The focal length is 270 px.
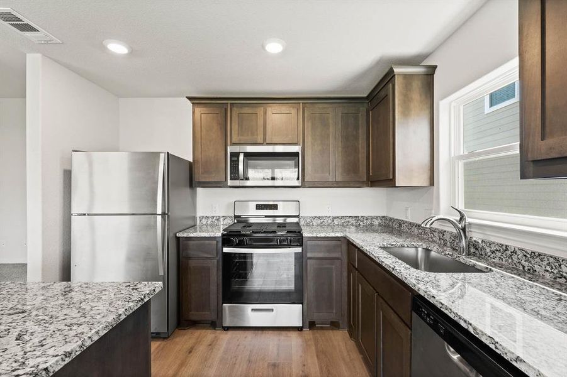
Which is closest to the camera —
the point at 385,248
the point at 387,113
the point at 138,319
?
the point at 138,319

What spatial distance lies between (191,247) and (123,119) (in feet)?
6.40

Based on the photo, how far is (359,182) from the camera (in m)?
3.04

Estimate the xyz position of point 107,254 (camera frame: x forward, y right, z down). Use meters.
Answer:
(2.40, -1.58, 0.59)

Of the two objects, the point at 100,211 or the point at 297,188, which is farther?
the point at 297,188

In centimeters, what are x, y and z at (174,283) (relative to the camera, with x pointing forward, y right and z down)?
(257, -105, 91)

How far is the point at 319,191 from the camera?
335 centimetres

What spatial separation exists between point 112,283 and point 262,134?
7.10 feet

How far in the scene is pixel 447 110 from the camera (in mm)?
2133

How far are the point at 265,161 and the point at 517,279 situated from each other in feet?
7.53

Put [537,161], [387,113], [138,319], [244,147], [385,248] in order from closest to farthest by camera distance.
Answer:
1. [537,161]
2. [138,319]
3. [385,248]
4. [387,113]
5. [244,147]

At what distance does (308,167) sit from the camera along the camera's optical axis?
304cm

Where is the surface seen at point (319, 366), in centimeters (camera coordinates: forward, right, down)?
(212, 29, 141)

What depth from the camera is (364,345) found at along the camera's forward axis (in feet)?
6.79

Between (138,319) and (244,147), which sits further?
(244,147)

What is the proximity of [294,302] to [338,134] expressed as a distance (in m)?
1.86

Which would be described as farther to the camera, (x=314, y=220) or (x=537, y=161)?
(x=314, y=220)

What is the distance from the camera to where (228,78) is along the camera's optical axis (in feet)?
8.80

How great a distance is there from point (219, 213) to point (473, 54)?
2848 mm

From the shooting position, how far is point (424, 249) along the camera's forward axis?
1.96 meters

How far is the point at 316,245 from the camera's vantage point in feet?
8.71

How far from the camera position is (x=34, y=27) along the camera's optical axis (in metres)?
1.87

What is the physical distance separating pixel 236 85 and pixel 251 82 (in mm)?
174
